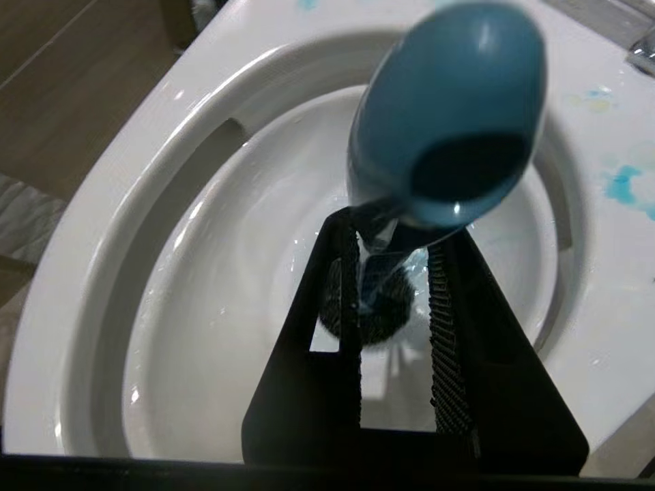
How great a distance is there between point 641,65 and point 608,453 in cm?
52.9

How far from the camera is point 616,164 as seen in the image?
0.254 meters

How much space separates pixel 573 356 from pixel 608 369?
0.062ft

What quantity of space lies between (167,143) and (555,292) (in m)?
0.297

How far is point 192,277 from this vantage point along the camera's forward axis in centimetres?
39.7

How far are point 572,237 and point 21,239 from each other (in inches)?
25.66

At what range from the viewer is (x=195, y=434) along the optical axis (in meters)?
0.363

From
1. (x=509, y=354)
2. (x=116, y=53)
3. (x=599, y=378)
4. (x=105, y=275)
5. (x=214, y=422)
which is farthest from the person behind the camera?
(x=116, y=53)

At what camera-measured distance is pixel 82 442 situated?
0.961ft

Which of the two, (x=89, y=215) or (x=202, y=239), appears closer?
(x=89, y=215)

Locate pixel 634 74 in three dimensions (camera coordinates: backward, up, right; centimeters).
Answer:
(-26.2, 10.7, 19.2)

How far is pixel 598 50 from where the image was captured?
10.63 inches

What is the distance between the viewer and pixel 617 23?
0.258 metres

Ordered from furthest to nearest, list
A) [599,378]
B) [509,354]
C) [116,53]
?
[116,53] > [599,378] > [509,354]

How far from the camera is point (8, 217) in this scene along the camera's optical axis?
57.0 centimetres

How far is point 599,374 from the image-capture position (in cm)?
23.3

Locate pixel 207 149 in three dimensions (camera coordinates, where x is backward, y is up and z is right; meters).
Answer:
(-0.355, 0.077, -0.095)

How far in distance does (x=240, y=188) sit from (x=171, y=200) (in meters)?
0.068

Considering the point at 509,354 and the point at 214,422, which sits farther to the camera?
the point at 214,422

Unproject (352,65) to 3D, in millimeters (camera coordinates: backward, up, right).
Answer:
(-342, 141, 20)

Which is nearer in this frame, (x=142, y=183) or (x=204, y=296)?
(x=142, y=183)

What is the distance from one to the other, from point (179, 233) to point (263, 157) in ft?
0.324

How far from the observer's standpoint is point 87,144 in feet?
2.317
